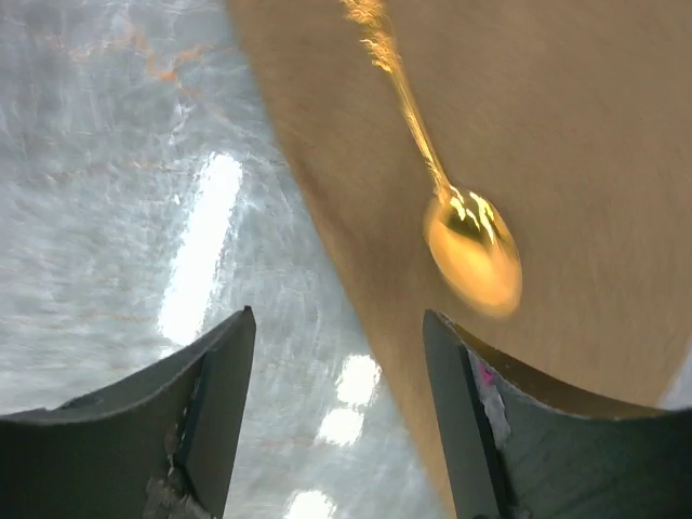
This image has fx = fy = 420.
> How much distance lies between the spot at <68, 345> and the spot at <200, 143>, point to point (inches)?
5.8 in
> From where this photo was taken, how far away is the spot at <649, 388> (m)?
0.251 m
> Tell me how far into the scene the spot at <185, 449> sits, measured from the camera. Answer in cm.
8.4 cm
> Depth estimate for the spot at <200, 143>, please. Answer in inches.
9.2 in
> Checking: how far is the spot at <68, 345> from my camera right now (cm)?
25.6 cm
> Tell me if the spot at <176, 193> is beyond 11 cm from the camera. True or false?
True
